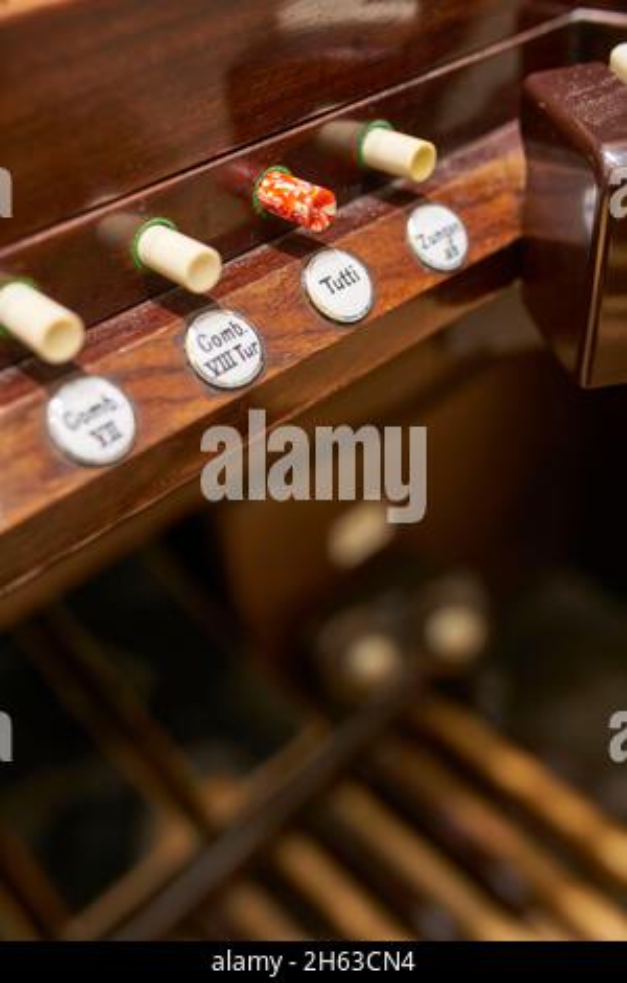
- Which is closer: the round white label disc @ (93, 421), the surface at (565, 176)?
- the round white label disc @ (93, 421)
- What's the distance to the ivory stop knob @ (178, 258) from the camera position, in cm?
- 31.0 cm
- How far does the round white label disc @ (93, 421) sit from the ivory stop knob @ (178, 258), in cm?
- 3.7 cm
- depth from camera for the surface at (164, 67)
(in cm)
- 30.7 cm
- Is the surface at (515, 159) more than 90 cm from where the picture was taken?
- nope
